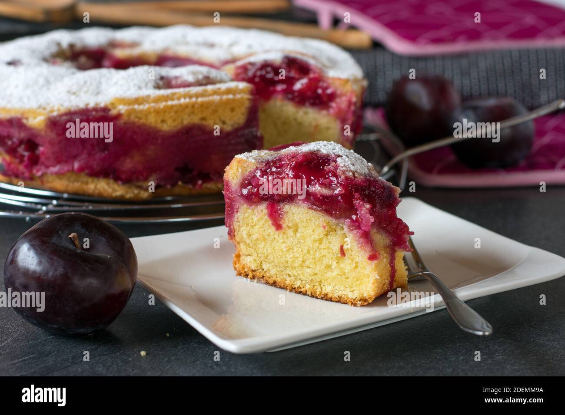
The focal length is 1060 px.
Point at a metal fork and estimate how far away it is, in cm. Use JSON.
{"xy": [449, 298], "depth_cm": 44.8}
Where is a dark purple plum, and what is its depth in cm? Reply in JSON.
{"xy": [73, 272], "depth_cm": 43.9}
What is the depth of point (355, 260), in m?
0.47
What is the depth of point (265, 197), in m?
0.49
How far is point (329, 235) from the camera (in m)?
0.48
